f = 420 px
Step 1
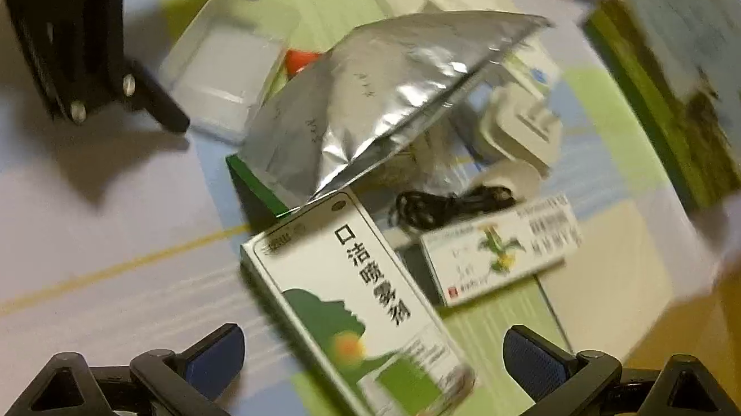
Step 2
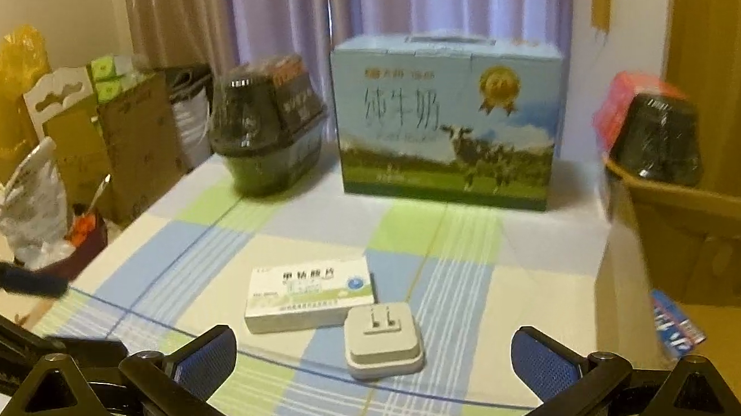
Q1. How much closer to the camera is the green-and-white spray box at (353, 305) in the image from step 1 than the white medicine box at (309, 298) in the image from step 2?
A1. 8 in

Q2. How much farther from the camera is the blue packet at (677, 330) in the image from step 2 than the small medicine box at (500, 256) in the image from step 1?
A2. 2 in

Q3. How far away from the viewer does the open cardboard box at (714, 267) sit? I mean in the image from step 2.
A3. 13 in

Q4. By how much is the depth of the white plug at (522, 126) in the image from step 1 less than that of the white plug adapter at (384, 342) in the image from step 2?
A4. 2 in

